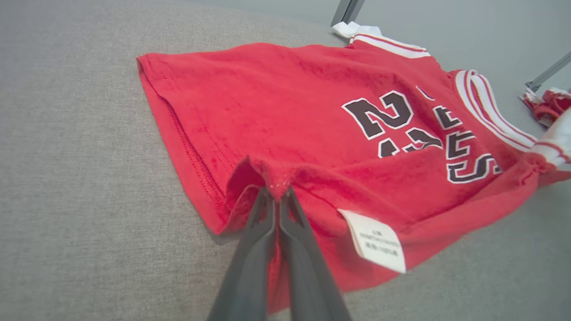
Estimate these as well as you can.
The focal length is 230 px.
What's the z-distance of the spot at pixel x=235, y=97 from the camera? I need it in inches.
The spot at pixel x=235, y=97 sits about 8.0 inches away.
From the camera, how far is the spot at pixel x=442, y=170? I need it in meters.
I'd say 0.225 meters.
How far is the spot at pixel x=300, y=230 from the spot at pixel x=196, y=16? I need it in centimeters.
Estimated: 30.6 centimeters.
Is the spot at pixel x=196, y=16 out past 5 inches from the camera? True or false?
true
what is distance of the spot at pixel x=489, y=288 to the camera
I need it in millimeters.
The camera is 187 millimeters from the spot at pixel x=489, y=288.
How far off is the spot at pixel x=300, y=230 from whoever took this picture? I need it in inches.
That's 3.0 inches.
